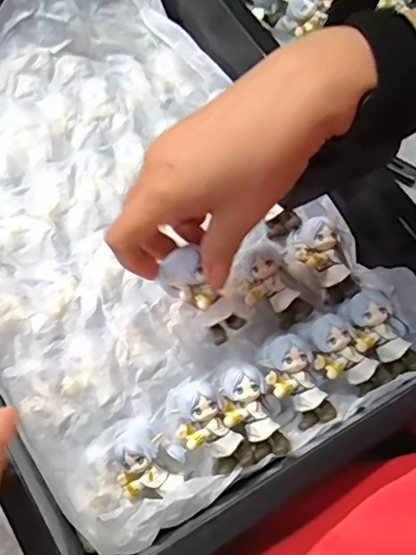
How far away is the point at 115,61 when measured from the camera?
45.9 cm

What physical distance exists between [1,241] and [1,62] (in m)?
0.16

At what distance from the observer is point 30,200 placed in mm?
391

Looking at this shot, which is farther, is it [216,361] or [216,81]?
[216,81]

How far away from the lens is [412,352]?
0.36 m

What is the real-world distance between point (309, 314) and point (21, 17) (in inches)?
12.56

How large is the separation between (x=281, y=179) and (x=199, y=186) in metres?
0.04

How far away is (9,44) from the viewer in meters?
0.44

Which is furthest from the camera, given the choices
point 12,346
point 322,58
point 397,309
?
point 397,309

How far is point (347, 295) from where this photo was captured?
386 millimetres

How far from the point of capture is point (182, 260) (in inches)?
12.22

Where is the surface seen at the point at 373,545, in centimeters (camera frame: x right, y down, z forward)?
(6.7, 10.9, 20.8)

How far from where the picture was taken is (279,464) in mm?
324

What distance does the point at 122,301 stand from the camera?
1.200 feet

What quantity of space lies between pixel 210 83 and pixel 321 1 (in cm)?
14.3

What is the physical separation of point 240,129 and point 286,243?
0.532 feet

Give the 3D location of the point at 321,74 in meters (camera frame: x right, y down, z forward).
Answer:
(0.047, -0.083, 0.244)

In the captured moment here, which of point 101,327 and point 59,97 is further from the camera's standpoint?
point 59,97

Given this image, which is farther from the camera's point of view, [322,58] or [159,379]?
[159,379]

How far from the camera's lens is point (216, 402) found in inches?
12.45

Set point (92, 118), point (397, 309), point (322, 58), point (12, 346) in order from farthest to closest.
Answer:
point (92, 118) → point (397, 309) → point (12, 346) → point (322, 58)

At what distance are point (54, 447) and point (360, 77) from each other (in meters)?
0.26

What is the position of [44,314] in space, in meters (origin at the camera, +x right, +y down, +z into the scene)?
(-0.113, 0.026, 0.356)
